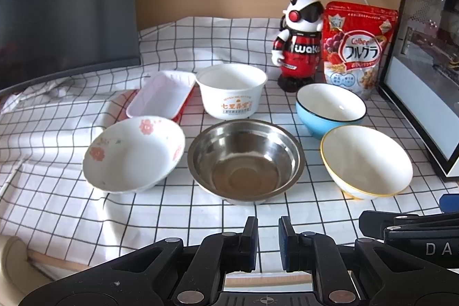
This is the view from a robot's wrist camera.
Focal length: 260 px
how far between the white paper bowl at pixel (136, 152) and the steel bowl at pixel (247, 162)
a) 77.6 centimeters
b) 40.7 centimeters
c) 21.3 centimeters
c) 21.3 centimeters
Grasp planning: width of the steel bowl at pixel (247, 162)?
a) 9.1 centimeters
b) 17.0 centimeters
b) 17.0 centimeters
